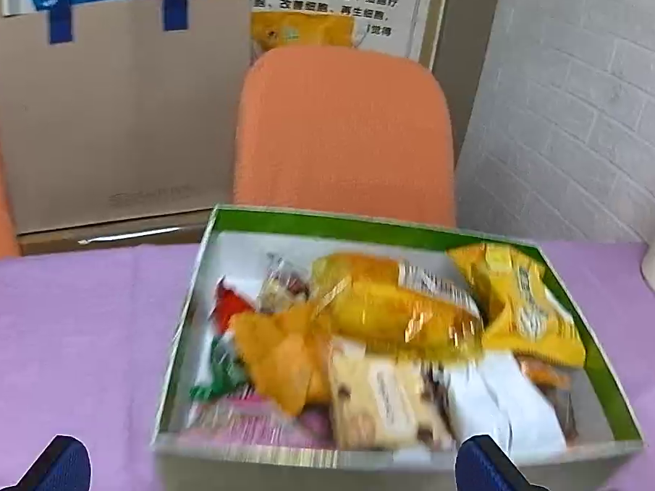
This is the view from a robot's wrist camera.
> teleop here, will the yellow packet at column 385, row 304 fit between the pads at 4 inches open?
Yes.
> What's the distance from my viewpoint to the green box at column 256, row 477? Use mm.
It's roughly 199 millimetres from the lens.
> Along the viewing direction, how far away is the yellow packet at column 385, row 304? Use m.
Roughly 0.237 metres from the viewpoint.
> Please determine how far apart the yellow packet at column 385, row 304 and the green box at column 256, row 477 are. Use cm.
Just about 11.4 centimetres.
